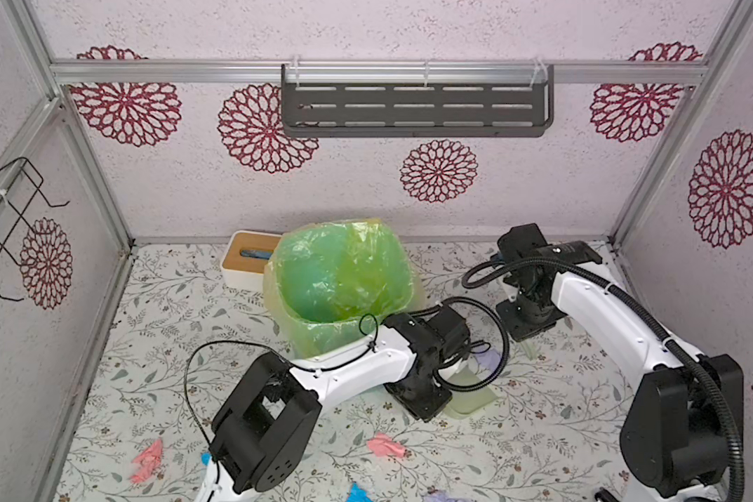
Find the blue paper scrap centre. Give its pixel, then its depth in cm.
(357, 501), 86.1 cm
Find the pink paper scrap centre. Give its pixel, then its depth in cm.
(381, 444), 90.6 cm
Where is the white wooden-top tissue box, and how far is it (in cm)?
(245, 255), 114.0 cm
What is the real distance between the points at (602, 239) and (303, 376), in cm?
97.9
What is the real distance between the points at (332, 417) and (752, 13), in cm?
97.8
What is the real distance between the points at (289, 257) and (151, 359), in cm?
38.8
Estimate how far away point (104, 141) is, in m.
1.062
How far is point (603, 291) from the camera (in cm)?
60.2
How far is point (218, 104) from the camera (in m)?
1.004
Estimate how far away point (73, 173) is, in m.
1.070
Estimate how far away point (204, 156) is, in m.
1.098
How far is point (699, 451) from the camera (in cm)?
50.6
